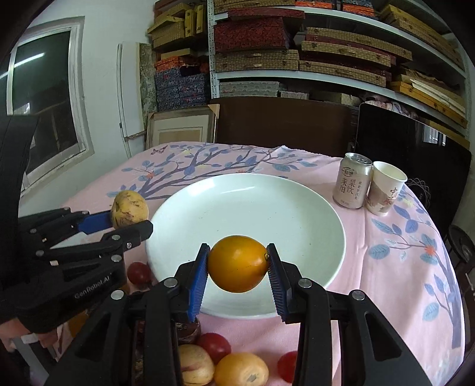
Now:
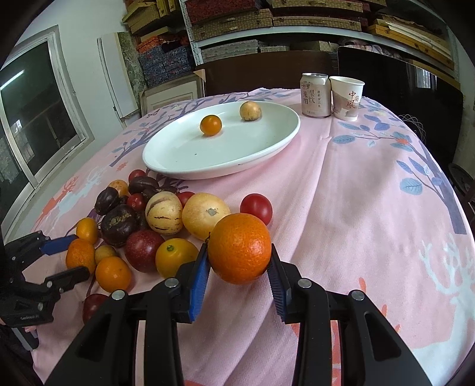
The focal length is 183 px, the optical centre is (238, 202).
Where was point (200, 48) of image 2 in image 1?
[219, 80]
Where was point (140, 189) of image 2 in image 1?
hidden
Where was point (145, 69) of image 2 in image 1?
[159, 89]
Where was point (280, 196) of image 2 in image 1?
hidden
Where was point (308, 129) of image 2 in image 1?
[343, 230]
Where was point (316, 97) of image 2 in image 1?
[355, 188]
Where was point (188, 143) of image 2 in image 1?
[203, 228]
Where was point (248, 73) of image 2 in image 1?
[264, 118]
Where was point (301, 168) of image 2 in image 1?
hidden
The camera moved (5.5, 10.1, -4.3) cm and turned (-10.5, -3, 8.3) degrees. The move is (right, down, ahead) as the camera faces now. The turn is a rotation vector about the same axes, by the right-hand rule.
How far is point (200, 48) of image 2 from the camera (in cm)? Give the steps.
In image 1: (219, 80)
Lens distortion: too large to triangulate
Depth ≈ 92.7 cm
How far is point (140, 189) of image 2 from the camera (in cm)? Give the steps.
In image 1: hidden, so can't triangulate
Depth ≈ 19.5 cm
